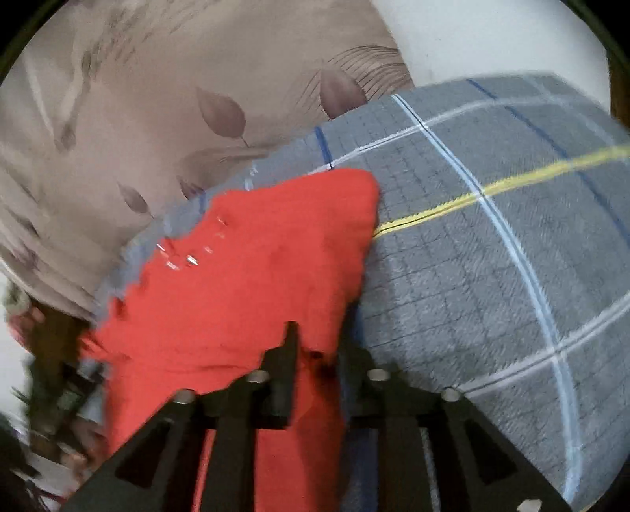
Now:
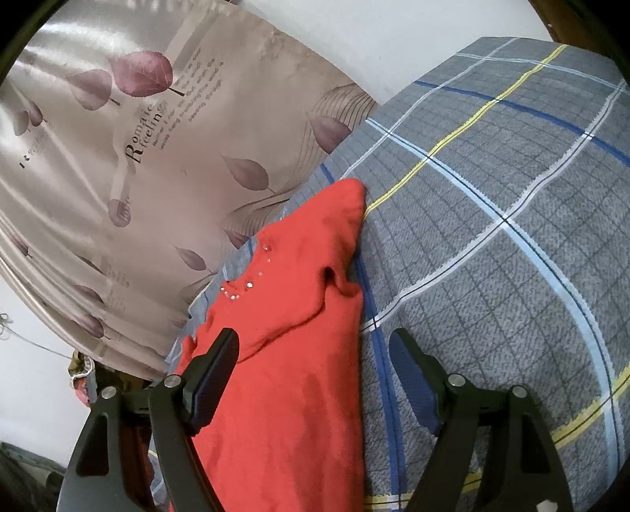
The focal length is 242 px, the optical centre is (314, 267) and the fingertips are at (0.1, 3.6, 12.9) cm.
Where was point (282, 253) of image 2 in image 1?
[244, 237]
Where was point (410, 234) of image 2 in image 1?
[441, 309]
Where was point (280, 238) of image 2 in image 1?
[244, 218]
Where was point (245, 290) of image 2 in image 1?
[186, 263]
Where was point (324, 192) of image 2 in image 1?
[323, 179]
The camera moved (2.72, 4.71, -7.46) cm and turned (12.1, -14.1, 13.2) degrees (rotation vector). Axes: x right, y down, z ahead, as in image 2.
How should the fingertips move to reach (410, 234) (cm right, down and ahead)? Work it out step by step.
Same point in image 1: (441, 309)
Lens distortion: large, but it has little effect on this depth
Without the rotation = (441, 309) rotated by (-12.1, 14.1, -13.2) degrees = (556, 331)
Disparity in x = 556 - 410 = 146 px
Pixels from centre = 556 - 314 = 242 px
Depth = (focal length × move right - pixels from centre × move ahead) / disparity = (242 × 2.72 - 242 × (-7.46)) / 146 = (658.24 - (-1805.32)) / 146 = 2463.56 / 146 = 16.9 cm
Right of the camera ≈ 7.2 cm
Down from the camera ≈ -2.4 cm
From the fingertips = (right, down, depth) - fingertips = (7.2, -2.4, 16.9) - (0.1, 3.6, 12.9) = (7.1, -6.0, 4.0) cm
Between the fingers? no
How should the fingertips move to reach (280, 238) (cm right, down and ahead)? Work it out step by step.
Same point in image 1: (244, 218)
Lens distortion: small
Without the rotation = (244, 218) rotated by (-12.1, 14.1, -13.2) degrees = (303, 280)
Disparity in y = 280 - 238 = 42 px
Pixels from centre = 280 - 267 = 13 px
Depth = (focal length × move down - pixels from centre × move ahead) / disparity = (242 × 4.71 - 13 × (-7.46)) / 42 = (1139.82 - (-96.98)) / 42 = 1236.8 / 42 = 29.4 cm
Right of the camera = (x - centre x) × depth / focal length = (280 - 314) × 29.4 / 242 = -4.1 cm
Down from the camera = (y - centre y) × depth / focal length = (238 - 267) × 29.4 / 242 = -3.5 cm
From the fingertips = (right, down, depth) - fingertips = (-4.1, -3.5, 29.4) - (0.1, 3.6, 12.9) = (-4.2, -7.1, 16.5) cm
Between the fingers? no
